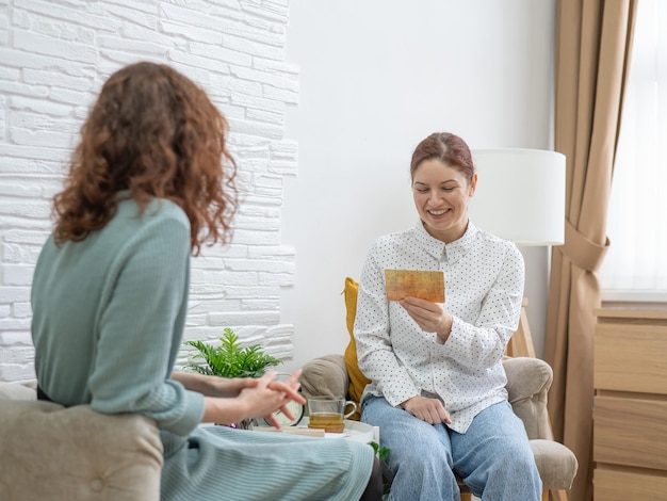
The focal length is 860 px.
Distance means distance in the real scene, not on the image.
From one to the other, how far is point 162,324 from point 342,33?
6.90 feet

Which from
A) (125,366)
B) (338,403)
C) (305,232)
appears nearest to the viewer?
(125,366)

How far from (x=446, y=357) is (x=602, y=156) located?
5.62ft

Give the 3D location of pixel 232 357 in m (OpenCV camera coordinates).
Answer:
(-0.28, 0.30, 2.39)

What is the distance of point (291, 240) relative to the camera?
2908 mm

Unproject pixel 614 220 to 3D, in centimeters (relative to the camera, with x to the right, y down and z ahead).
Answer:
(126, -14, 389)

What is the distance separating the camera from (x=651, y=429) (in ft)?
10.5

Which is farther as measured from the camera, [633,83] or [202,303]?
[633,83]

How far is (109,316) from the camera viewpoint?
4.07ft

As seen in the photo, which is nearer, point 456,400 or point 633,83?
point 456,400

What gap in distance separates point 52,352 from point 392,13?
2.40m

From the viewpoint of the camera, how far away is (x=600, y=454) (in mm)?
3322

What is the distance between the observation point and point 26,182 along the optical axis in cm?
219

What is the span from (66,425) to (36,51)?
1.26 meters

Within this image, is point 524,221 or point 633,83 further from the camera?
point 633,83

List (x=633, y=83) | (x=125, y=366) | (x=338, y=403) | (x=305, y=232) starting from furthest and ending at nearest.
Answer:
(x=633, y=83), (x=305, y=232), (x=338, y=403), (x=125, y=366)

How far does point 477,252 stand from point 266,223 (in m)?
0.69

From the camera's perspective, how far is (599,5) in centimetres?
386

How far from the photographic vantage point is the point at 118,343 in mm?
1228

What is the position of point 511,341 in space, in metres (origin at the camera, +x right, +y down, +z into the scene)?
(0.69, 0.35, 3.36)

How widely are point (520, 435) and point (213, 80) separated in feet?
4.49

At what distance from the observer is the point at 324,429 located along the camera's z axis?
221 centimetres

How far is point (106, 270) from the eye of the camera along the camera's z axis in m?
1.26
